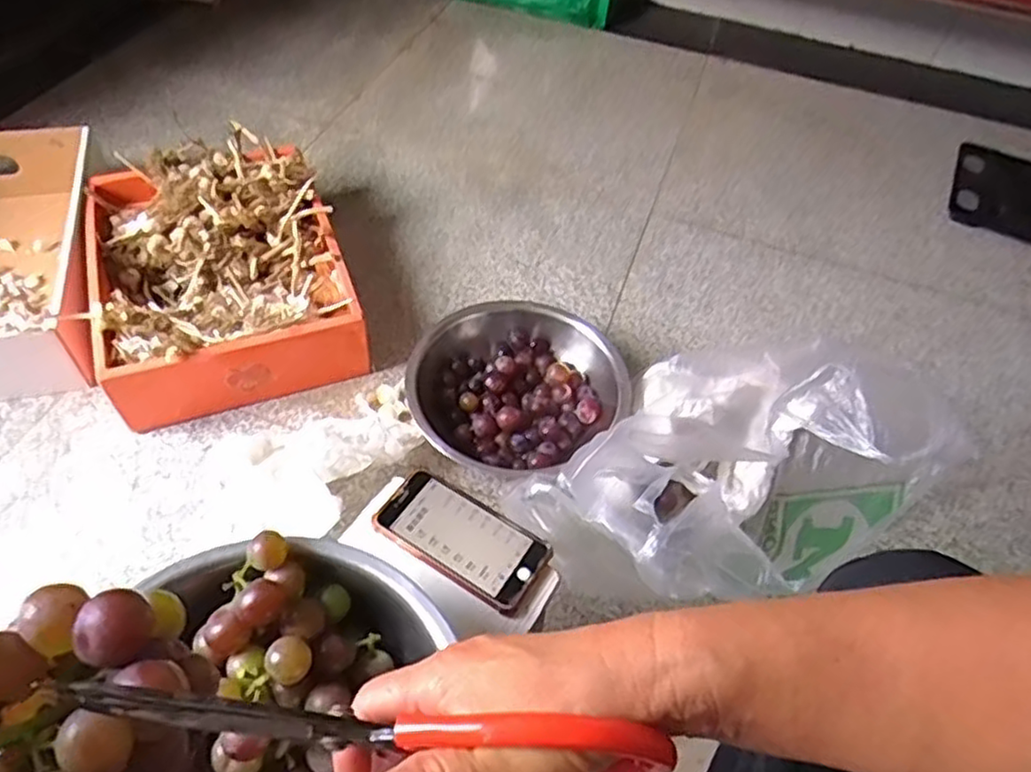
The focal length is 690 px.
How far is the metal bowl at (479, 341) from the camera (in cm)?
86.1
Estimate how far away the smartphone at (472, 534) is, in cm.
56.6
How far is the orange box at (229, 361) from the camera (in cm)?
92.3
